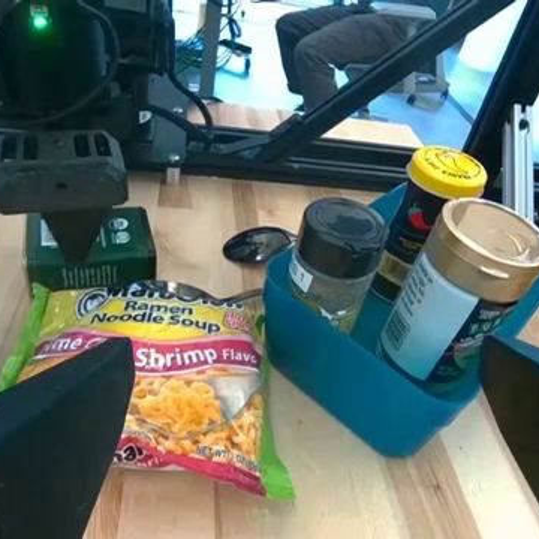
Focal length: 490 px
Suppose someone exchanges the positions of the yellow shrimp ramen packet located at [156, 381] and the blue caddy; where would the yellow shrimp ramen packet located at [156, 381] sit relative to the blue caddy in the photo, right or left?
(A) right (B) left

A

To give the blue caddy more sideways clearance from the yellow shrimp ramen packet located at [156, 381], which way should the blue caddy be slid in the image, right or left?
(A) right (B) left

A

